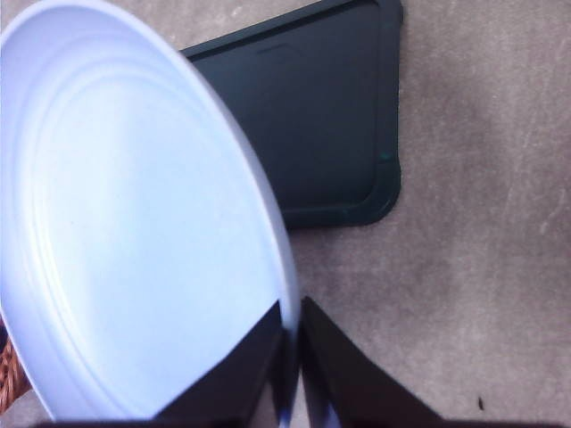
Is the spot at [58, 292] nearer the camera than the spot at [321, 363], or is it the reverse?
That would be the spot at [321, 363].
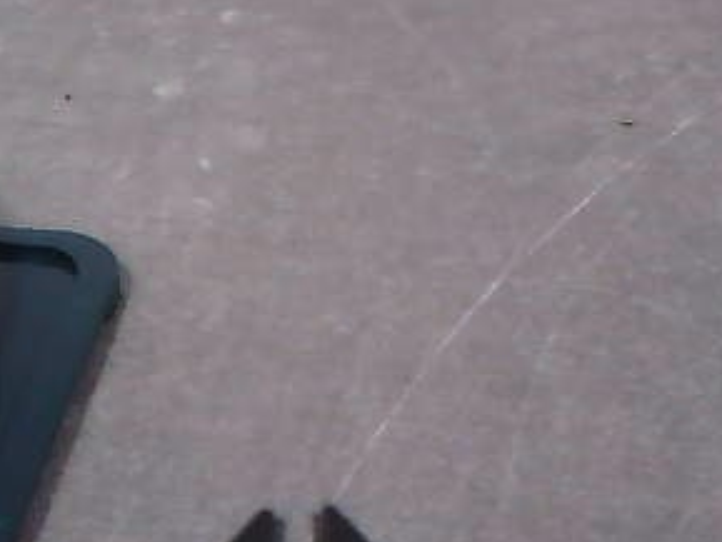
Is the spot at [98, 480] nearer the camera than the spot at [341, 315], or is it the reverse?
That would be the spot at [98, 480].
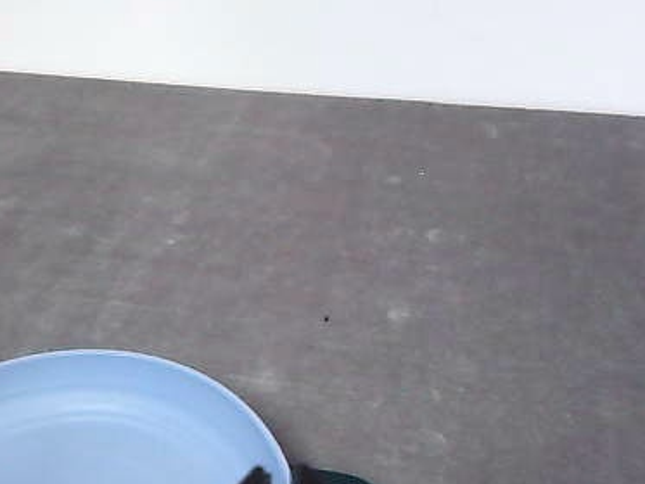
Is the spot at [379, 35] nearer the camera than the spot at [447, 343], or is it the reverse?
That would be the spot at [447, 343].
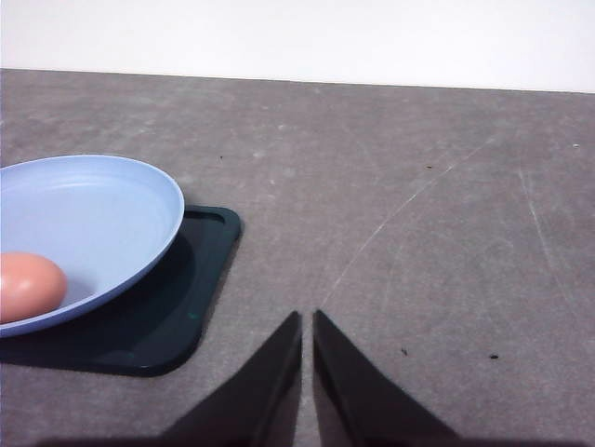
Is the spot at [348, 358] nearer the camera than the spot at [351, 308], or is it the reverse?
That would be the spot at [348, 358].
